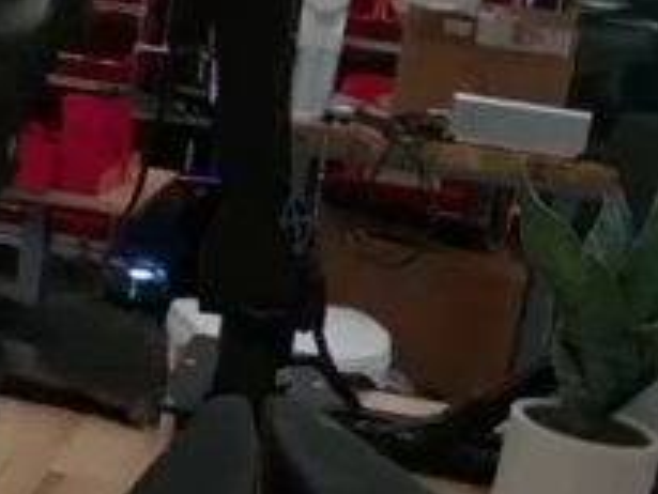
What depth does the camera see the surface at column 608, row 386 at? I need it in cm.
~69.7 cm
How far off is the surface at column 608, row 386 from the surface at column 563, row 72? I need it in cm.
~203.3 cm
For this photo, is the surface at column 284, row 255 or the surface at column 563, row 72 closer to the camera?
the surface at column 284, row 255
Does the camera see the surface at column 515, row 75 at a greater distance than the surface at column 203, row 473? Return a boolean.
true
